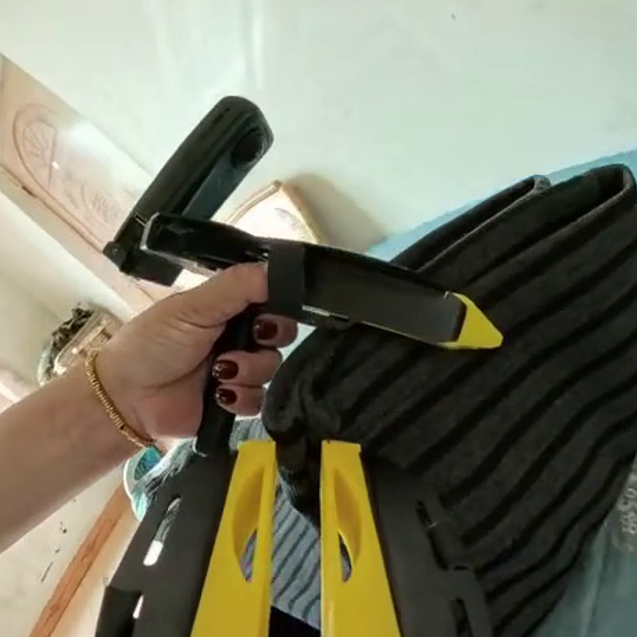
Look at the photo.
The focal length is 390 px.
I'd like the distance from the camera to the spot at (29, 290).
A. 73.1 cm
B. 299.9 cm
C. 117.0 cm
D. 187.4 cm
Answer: B
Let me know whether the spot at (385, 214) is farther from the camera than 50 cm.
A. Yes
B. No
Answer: A
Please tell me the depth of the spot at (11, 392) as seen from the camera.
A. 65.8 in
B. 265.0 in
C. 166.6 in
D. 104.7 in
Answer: D
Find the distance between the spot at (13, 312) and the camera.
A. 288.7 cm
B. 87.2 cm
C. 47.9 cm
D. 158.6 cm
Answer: A
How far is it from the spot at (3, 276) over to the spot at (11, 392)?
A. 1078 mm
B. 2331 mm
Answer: A
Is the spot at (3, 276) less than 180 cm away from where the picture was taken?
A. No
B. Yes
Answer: A
